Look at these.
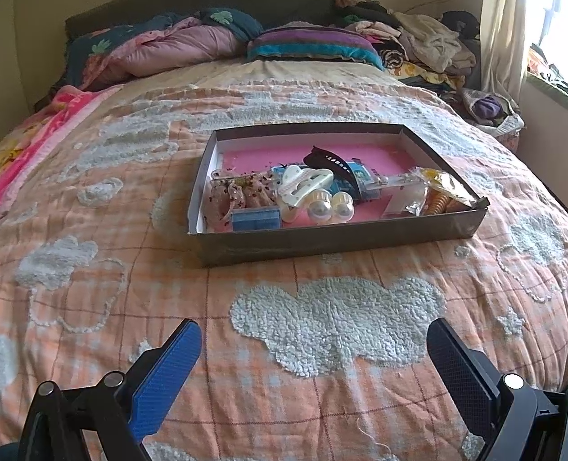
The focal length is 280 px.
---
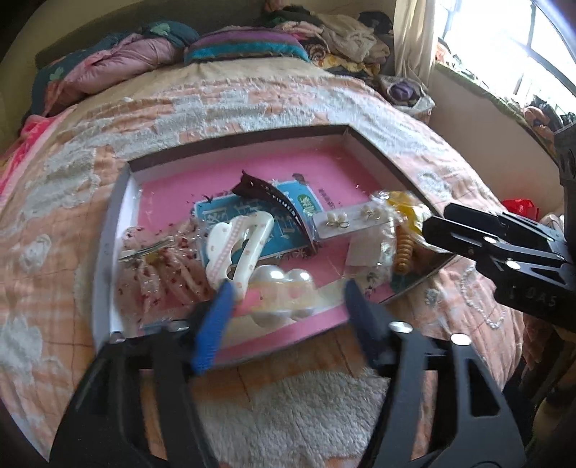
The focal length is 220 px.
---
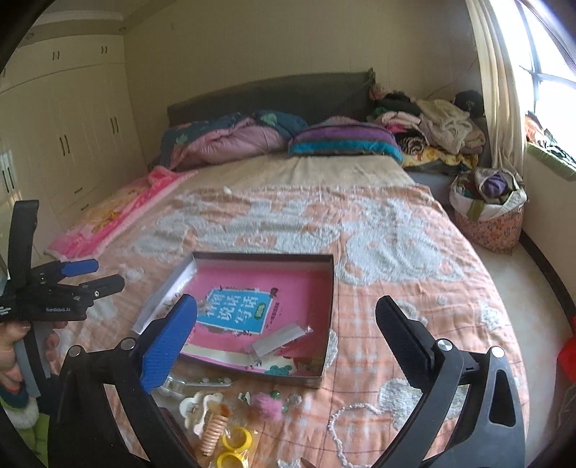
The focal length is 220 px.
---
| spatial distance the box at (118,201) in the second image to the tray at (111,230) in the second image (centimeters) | 3.9 |
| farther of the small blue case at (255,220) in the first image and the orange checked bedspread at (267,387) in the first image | small blue case |
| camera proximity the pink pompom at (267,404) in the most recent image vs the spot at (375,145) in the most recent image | pink pompom at (267,404) in the most recent image |
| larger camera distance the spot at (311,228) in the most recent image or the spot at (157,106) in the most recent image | spot at (157,106) in the most recent image |
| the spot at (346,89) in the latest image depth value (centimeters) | 160.1 |
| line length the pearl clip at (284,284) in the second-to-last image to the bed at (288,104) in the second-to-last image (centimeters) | 40.9 |
